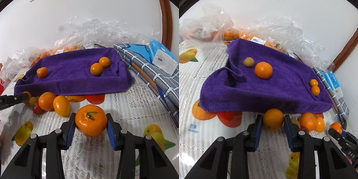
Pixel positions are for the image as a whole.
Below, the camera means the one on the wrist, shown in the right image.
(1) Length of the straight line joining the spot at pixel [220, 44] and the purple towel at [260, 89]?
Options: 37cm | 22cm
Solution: 22cm
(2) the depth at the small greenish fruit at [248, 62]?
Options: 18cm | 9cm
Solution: 18cm
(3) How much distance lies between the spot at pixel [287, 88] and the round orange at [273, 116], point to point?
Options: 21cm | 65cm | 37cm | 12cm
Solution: 12cm
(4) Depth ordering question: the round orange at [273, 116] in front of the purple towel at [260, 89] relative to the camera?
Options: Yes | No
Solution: Yes
